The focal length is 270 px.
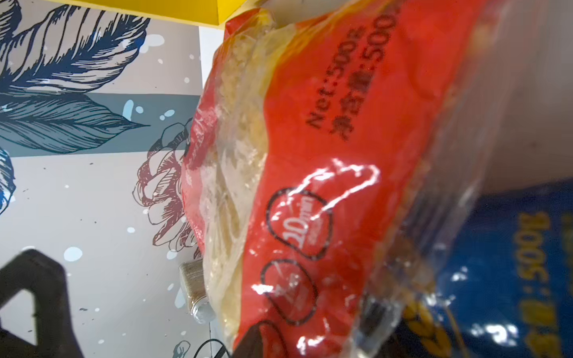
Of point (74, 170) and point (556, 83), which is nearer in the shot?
point (556, 83)

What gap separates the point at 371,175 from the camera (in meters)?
0.060

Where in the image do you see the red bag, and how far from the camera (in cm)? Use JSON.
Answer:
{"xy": [329, 135], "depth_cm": 6.5}

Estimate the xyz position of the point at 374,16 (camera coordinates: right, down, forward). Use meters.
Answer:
(0.021, -0.036, 0.062)

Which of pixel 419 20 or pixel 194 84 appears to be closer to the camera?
pixel 419 20

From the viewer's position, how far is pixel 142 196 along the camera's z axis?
0.490 metres

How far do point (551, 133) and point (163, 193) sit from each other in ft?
1.715

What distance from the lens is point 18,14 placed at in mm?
374

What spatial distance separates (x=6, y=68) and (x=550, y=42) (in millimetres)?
533

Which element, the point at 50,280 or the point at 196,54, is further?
the point at 196,54

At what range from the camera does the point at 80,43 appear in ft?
1.329

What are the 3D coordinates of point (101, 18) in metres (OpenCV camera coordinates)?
(-0.251, -0.206, 0.407)

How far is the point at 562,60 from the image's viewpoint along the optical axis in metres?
0.063

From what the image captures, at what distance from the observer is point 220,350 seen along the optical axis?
0.516 m

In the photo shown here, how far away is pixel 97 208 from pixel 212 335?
0.320 meters

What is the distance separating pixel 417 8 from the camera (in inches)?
2.18

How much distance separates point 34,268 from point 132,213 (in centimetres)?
41.2

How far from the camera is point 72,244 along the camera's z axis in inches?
18.29
